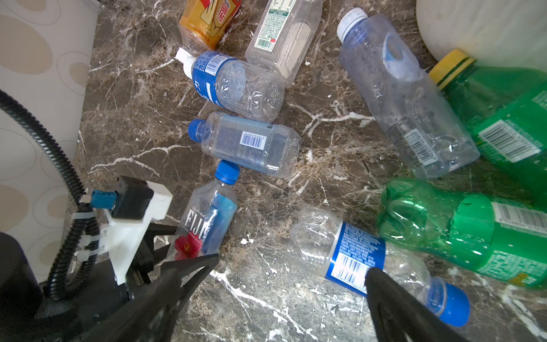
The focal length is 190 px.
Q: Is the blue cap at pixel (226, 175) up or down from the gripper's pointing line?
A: Down
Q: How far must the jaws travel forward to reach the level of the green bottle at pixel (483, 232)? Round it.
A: Approximately 4 cm
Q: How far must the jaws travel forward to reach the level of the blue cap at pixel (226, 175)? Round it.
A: Approximately 15 cm
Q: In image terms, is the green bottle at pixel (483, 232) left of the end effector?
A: No
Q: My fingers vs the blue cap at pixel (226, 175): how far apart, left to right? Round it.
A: 6 cm to the left
